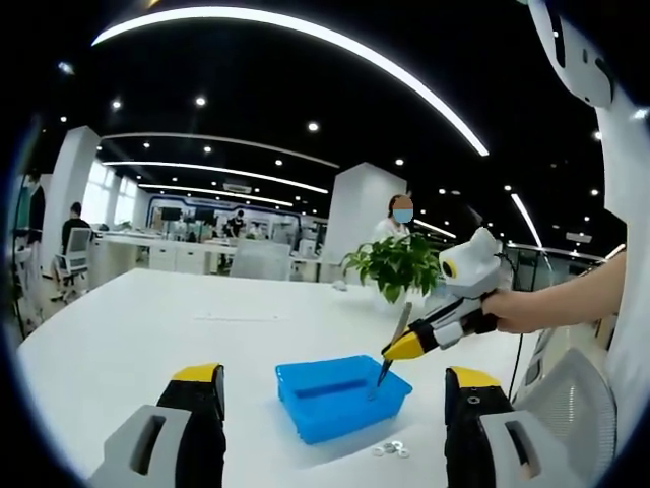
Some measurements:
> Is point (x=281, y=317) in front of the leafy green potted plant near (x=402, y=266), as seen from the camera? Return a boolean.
true
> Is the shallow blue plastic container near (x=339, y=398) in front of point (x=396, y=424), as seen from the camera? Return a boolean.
false
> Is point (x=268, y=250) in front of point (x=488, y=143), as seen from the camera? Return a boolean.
true
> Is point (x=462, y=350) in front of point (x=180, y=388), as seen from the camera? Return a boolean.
false
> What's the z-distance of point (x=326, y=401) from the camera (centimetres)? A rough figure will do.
28
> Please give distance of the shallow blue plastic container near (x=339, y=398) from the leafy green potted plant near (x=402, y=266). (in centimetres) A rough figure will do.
56
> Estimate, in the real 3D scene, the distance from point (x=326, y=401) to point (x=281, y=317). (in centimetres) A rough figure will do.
38
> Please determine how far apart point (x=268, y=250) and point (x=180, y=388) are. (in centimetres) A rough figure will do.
167
